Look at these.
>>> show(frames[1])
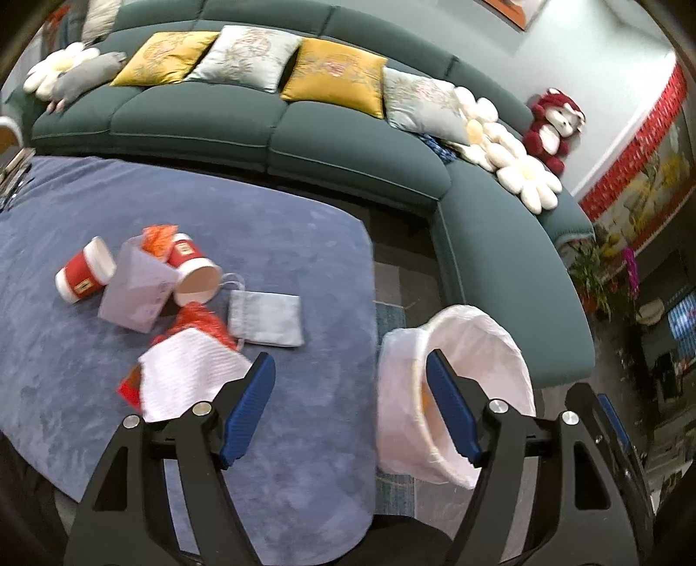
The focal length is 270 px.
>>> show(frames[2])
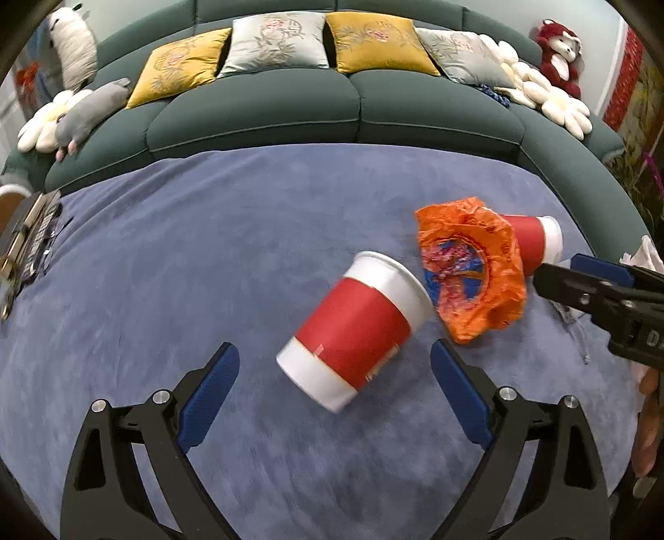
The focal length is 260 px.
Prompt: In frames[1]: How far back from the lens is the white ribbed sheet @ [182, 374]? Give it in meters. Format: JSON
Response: {"answer_m": 0.201}

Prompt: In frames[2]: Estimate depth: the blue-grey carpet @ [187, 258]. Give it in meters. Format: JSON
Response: {"answer_m": 0.225}

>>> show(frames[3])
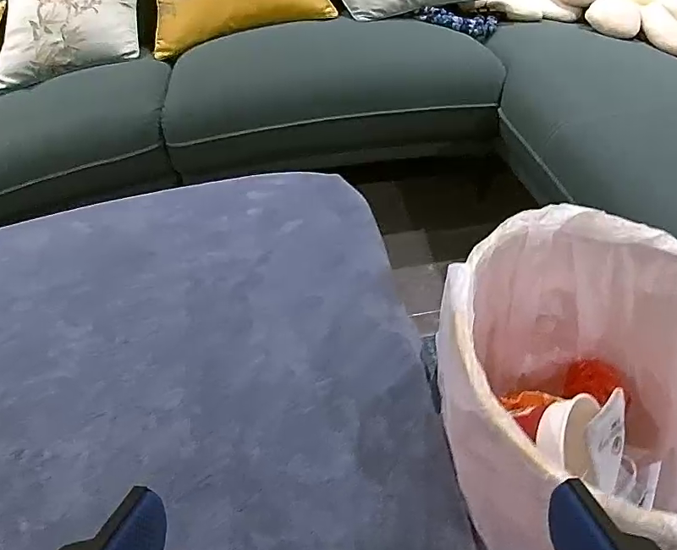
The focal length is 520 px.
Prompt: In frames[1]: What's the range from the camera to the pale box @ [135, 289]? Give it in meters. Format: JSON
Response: {"answer_m": 0.227}

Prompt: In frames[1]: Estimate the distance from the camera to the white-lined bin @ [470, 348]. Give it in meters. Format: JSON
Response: {"answer_m": 0.411}

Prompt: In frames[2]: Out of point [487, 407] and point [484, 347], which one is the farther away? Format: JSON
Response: {"answer": "point [484, 347]"}

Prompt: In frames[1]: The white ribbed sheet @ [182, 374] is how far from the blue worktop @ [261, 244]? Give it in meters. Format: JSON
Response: {"answer_m": 0.257}

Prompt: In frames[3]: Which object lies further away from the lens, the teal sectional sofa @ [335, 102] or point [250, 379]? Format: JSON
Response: {"answer": "teal sectional sofa @ [335, 102]"}

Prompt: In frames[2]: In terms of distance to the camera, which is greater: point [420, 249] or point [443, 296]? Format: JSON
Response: {"answer": "point [420, 249]"}

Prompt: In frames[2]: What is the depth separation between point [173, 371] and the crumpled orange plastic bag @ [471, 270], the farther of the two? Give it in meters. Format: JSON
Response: {"answer_m": 0.028}

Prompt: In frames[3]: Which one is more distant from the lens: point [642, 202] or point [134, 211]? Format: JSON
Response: {"answer": "point [642, 202]"}

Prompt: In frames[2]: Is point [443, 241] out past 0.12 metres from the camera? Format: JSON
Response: {"answer": true}

